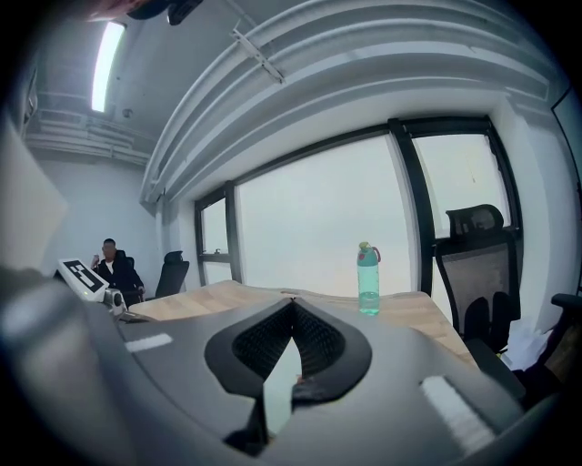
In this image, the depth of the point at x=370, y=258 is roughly 42.6 cm.
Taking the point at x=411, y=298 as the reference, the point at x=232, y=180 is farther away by 101.1 cm.
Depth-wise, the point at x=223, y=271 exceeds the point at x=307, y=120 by 87.9 cm.
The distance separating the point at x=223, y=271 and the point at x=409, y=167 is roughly 208.5 cm.
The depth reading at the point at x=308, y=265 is 106.1 cm.
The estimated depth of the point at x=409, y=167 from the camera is 64.4 cm.
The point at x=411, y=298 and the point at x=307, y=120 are 109.6 cm apart.
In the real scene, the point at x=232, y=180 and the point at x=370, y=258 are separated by 156.3 cm, point to point.
